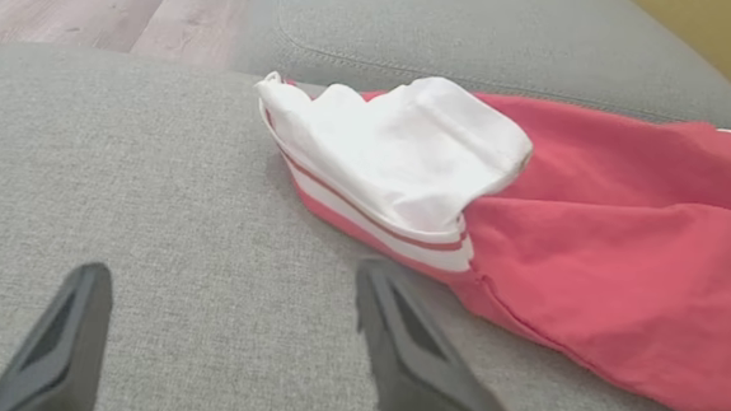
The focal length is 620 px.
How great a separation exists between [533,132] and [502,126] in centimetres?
9.0

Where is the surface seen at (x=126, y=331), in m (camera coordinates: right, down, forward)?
(-0.087, 0.047, 0.216)

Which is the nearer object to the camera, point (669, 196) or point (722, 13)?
point (669, 196)

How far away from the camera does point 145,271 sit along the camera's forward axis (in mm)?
241

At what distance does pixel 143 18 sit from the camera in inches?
58.65

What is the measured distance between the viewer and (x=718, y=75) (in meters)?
0.814

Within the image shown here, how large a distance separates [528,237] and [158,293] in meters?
0.161

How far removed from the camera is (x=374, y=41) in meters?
0.643

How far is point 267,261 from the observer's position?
0.264m

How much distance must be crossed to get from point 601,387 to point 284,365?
12.2 centimetres

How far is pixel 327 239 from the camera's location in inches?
11.26

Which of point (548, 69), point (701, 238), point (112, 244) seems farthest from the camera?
point (548, 69)

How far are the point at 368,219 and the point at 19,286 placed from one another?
146mm

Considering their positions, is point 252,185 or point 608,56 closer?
point 252,185

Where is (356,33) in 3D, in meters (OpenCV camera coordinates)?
(-0.011, -0.174, 0.646)

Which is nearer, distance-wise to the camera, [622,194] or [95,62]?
[622,194]

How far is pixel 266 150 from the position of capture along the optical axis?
1.131ft

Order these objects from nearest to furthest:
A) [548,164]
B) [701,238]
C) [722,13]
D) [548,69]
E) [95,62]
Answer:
[701,238]
[548,164]
[95,62]
[548,69]
[722,13]

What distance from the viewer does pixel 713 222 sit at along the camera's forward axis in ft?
0.961

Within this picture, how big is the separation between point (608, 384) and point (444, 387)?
0.650ft

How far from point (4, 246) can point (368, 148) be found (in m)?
0.160

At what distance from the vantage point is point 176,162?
31.3cm

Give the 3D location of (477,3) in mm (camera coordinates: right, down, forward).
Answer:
(122, -229, 749)
